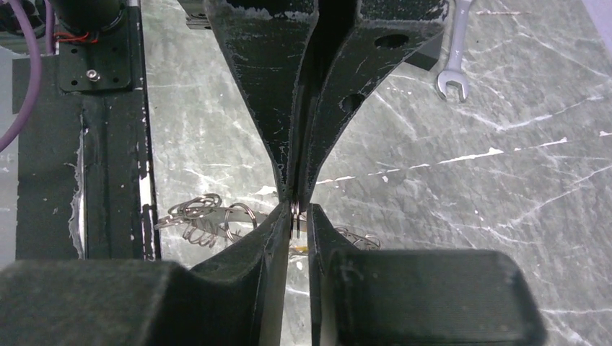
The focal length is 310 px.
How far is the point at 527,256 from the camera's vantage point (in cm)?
37.8

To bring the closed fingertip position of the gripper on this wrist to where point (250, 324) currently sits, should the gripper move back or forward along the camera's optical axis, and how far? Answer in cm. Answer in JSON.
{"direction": "back", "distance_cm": 8.8}

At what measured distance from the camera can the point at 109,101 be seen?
341 mm

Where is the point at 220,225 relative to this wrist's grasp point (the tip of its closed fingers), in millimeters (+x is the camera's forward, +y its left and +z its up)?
(177, 89, -37)

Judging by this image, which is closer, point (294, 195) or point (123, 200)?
point (294, 195)

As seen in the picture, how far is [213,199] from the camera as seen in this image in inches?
13.12

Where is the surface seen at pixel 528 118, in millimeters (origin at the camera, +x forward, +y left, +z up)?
(440, -308, 75)

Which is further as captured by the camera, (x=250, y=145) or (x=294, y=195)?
(x=250, y=145)

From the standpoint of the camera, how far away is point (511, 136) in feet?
1.397

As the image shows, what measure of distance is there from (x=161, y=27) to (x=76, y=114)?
0.472 ft

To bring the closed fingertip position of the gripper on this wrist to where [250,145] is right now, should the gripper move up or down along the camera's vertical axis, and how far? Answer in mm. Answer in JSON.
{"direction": "up", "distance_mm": 49}

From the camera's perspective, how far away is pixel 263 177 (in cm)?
34.9

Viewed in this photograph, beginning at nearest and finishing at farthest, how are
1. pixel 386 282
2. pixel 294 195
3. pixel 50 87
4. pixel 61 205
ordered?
pixel 386 282, pixel 294 195, pixel 61 205, pixel 50 87

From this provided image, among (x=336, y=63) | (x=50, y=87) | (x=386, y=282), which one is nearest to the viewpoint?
(x=386, y=282)

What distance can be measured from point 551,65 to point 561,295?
0.338 meters

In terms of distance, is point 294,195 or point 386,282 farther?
point 294,195

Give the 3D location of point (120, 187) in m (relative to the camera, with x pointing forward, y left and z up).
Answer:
(0.319, 0.196, -0.017)

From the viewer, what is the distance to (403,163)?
0.385 metres

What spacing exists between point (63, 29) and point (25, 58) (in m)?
0.050

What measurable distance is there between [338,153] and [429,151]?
119 millimetres

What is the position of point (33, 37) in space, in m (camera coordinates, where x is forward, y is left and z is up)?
(0.271, 0.243, 0.117)

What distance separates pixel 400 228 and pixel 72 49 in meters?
0.419

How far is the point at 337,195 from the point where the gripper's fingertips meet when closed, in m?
0.212

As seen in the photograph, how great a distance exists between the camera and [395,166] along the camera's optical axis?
38.1cm

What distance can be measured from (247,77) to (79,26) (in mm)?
369

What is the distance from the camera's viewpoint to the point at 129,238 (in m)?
0.307

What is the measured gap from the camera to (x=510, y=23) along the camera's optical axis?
0.490 meters
